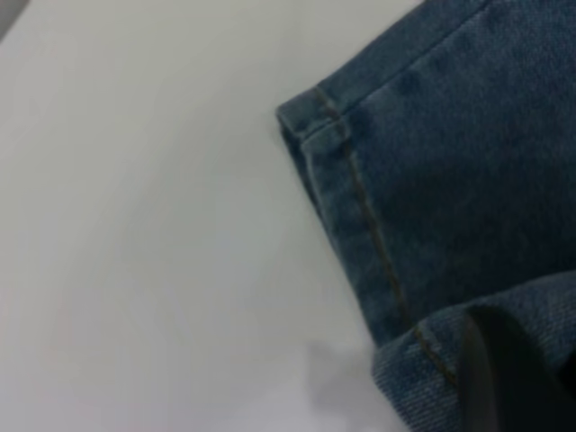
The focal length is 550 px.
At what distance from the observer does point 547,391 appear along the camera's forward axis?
0.296 feet

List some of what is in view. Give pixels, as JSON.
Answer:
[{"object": "stitched hem", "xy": [360, 198]}]

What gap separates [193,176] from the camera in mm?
236

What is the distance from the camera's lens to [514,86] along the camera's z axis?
0.188 meters

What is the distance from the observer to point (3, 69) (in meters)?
0.285

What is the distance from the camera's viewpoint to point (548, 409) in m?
0.085

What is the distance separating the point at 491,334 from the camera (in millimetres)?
112

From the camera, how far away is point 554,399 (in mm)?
88

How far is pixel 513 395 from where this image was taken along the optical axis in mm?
90
